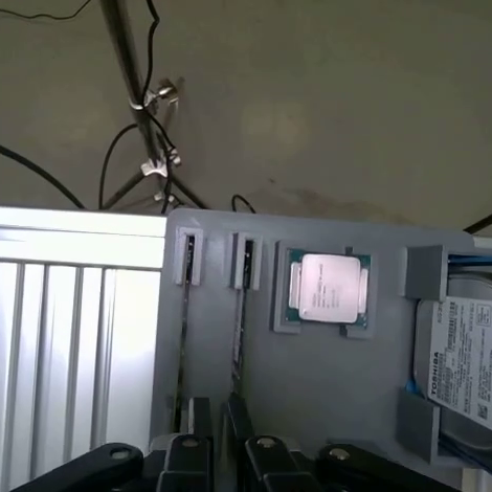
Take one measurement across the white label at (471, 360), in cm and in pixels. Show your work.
Actual size ≈ 6.2 cm
Edge pixels: (471, 298), (471, 420)
Size in pixels = 420 − 298 = 122 px
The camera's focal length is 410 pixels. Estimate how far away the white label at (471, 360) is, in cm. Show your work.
Distance from the camera = focal length × actual size / size in pixels = 410 × 6.2 / 122 = 20.8 cm
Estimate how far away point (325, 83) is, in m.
1.17
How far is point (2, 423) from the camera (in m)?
0.28
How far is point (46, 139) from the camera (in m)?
1.14
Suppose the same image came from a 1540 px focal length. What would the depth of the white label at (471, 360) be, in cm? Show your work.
Distance from the camera = focal length × actual size / size in pixels = 1540 × 6.2 / 122 = 78.3 cm
